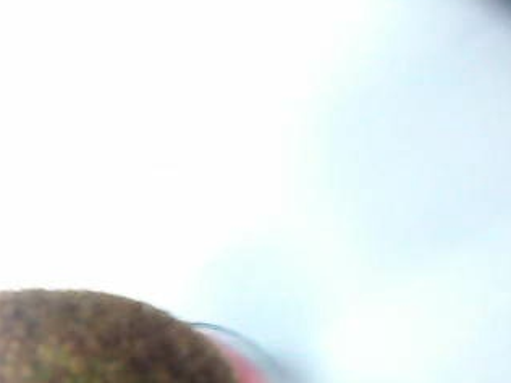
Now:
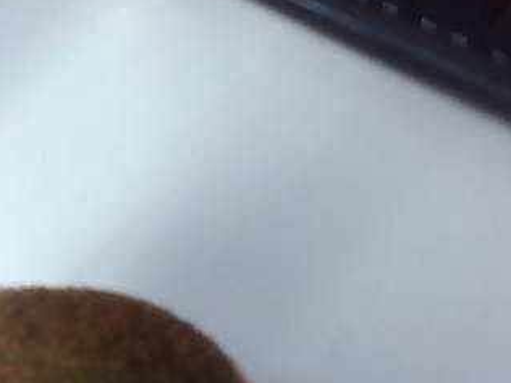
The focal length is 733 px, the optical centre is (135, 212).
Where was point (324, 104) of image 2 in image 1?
[425, 49]
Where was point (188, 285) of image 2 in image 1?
[239, 238]
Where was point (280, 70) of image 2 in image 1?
out of view
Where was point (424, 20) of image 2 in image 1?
out of view
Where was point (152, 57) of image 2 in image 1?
out of view
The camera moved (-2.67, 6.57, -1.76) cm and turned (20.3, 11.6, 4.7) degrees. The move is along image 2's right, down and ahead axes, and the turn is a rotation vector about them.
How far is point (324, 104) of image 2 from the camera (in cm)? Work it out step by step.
In image 1: (425, 49)
Lens distortion: small
Corrected for the turn = (425, 49) rotated by (-20.3, -11.6, -4.7) degrees = (257, 298)
Disparity in y = 298 - 104 = 194 px
Pixels from centre = 298 - 212 = 86 px
Depth = (focal length * move down - pixels from centre * move ahead) / disparity = (733 * 6.57 - 86 * (-1.76)) / 194 = (4815.81 - (-151.36)) / 194 = 4967.17 / 194 = 25.6 cm
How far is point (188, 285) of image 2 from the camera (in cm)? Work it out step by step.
In image 1: (239, 238)
Lens distortion: small
Corrected for the turn = (239, 238) rotated by (-20.3, -11.6, -4.7) degrees = (104, 509)
Disparity in y = 509 - 285 = 224 px
Pixels from centre = 509 - 212 = 297 px
Depth = (focal length * move down - pixels from centre * move ahead) / disparity = (733 * 6.57 - 297 * (-1.76)) / 224 = (4815.81 - (-522.72)) / 224 = 5338.53 / 224 = 23.8 cm
